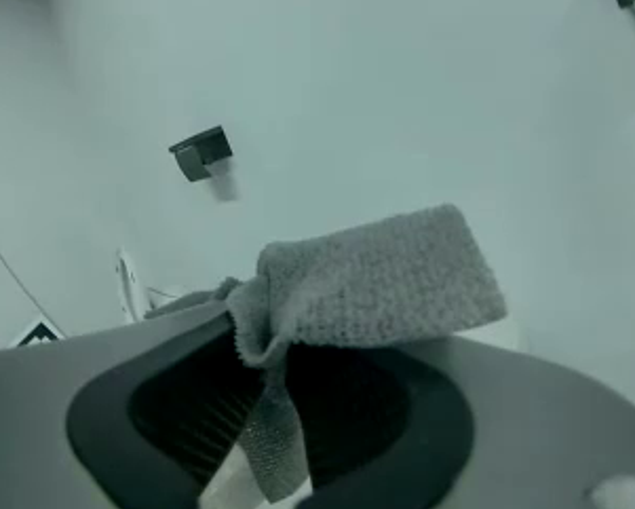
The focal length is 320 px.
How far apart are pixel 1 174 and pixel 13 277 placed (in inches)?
20.99

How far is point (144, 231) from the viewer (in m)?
1.576

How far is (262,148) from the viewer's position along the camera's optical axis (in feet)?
2.730

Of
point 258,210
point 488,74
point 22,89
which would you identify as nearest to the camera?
point 488,74

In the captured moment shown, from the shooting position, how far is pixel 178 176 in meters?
1.131

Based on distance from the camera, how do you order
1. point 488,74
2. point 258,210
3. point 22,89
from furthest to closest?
1. point 22,89
2. point 258,210
3. point 488,74

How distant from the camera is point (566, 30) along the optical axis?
14.04 inches

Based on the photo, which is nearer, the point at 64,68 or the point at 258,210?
the point at 258,210

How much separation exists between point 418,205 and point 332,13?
1.497 feet

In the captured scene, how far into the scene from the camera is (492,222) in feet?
2.042

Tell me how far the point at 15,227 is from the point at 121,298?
28.60 inches

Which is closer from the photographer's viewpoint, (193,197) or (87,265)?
(193,197)

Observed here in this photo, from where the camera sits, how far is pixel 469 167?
582mm

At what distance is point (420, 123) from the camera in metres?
0.578

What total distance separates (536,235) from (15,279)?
206.1cm

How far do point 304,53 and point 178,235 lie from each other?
3.394 ft

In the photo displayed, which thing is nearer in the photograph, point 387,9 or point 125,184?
point 387,9

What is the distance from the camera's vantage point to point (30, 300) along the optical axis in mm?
1335

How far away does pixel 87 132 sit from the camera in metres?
1.437

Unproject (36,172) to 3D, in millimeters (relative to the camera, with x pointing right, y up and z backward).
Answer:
(-1472, 320, -1284)

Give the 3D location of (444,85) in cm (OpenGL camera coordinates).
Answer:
(24.4, 29.6, -51.2)

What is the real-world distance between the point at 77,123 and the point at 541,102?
80.13 inches

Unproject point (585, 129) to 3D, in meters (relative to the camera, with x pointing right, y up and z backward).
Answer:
(0.467, 0.173, -0.434)
